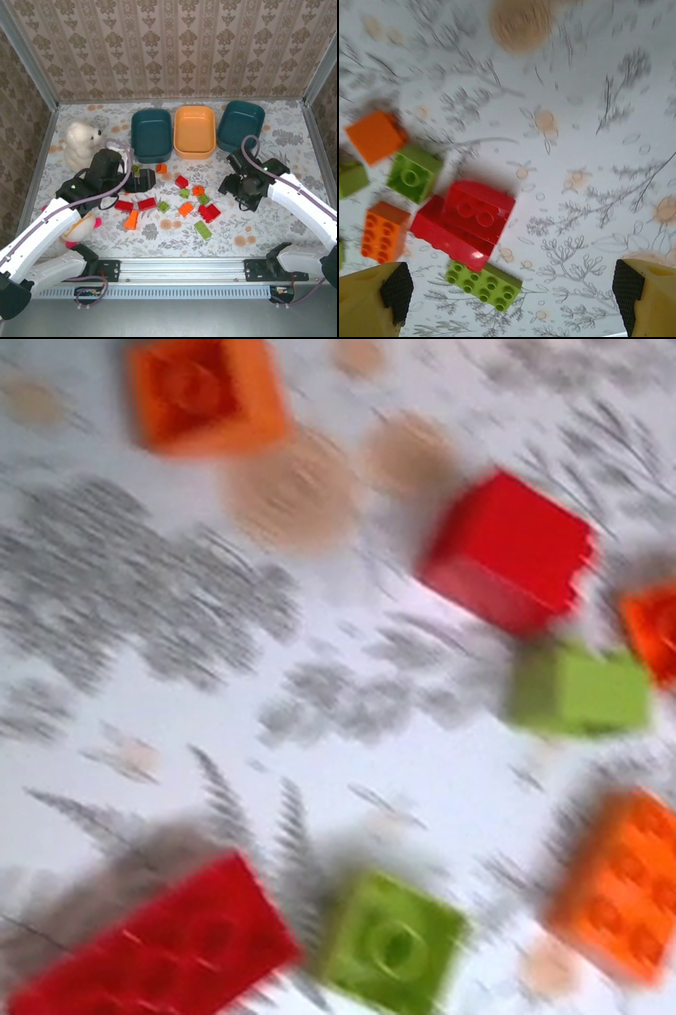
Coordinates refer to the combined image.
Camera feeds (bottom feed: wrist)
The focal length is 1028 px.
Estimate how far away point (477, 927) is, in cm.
29.7
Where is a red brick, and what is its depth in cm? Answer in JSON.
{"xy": [156, 979], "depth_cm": 24.3}
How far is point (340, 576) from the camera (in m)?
0.310
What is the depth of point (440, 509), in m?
0.329
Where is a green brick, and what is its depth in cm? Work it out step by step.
Pixel: (390, 945)
Endpoints: (331, 917), (450, 973)
Size in the image = sqrt((450 - 331)**2 + (973 - 917)**2) = 132 px
True size ~ 3.5 cm
Distance from the camera = focal length * true size / size in the image = 1028 * 3.5 / 132 = 27.3 cm
